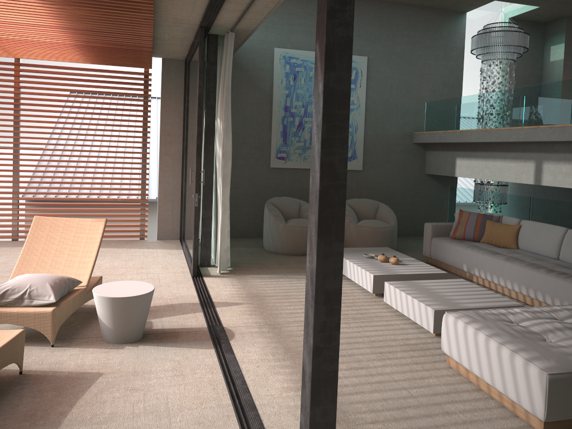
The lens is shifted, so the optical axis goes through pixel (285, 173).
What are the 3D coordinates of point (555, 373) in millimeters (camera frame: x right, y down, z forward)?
(1468, 1094, 2688)

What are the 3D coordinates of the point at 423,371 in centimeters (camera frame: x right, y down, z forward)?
(98, 141, 350)

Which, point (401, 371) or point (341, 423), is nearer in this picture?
point (341, 423)

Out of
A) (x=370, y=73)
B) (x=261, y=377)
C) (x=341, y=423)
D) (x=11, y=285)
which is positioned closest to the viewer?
(x=341, y=423)

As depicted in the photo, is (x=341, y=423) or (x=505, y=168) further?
(x=505, y=168)

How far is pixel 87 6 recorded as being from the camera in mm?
4518

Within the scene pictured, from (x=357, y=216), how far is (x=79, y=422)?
574cm

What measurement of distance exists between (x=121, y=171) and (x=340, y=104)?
10417 millimetres

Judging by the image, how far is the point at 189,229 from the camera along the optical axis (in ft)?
21.9

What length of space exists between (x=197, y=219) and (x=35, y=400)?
2.99 metres

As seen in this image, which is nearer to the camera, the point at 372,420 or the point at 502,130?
the point at 372,420

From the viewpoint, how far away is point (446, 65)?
30.7ft

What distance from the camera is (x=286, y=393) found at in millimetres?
3101

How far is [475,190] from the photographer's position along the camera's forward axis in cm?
871

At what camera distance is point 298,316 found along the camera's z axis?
4.56 m

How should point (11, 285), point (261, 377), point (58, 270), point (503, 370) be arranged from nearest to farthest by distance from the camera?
point (503, 370)
point (261, 377)
point (11, 285)
point (58, 270)

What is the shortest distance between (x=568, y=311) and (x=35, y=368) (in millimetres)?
3823

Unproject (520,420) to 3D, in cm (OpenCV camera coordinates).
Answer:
(137, 145, 288)

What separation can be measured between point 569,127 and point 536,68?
15.4ft

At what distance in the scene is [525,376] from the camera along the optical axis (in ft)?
9.18

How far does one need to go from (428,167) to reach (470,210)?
1069 mm

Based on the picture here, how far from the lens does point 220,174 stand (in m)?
6.08

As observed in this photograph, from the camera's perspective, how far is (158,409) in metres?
2.89
